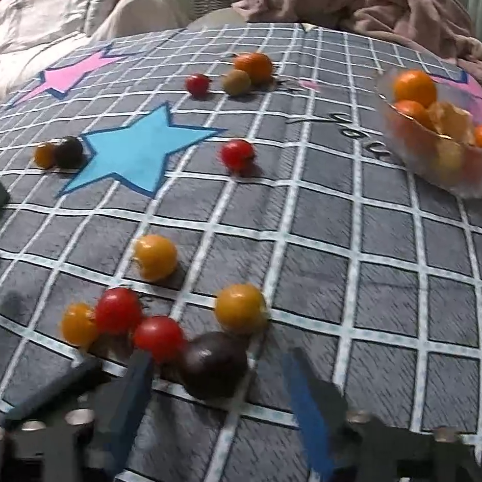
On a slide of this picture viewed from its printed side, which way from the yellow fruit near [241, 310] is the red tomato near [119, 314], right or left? Left.
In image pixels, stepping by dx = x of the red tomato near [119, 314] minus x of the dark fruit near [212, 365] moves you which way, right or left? Left.
